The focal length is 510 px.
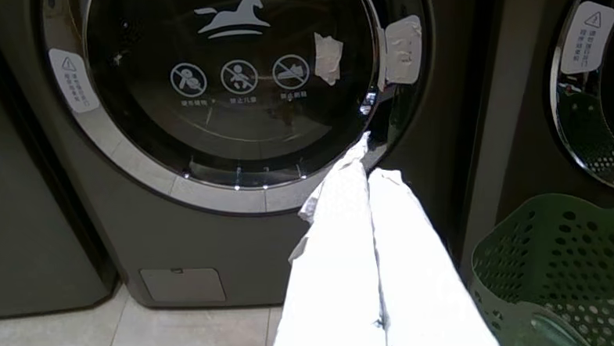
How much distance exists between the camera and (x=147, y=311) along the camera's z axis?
3.751ft

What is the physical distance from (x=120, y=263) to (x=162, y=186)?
0.834 feet

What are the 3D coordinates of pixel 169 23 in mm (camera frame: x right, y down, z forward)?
(-188, -203, 715)

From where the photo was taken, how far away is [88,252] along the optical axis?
1.069 m

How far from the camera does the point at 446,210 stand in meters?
0.969

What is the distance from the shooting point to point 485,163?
877 mm

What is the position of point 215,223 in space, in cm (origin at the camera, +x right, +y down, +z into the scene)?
(-16.9, 9.4, 94.5)

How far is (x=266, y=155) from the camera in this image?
863 millimetres

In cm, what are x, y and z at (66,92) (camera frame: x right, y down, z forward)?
(-35.2, -11.6, 76.1)

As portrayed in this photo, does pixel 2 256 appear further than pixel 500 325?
Yes

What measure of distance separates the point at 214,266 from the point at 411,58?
0.561 metres

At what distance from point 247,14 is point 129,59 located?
0.184 meters

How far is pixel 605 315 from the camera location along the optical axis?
897 mm

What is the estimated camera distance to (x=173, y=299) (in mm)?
1099

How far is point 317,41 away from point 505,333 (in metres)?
0.508

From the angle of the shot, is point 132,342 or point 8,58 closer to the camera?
point 8,58

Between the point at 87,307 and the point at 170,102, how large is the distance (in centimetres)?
62.6

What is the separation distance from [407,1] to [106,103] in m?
0.460

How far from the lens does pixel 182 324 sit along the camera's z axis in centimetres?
110.9

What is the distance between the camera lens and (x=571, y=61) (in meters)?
0.713
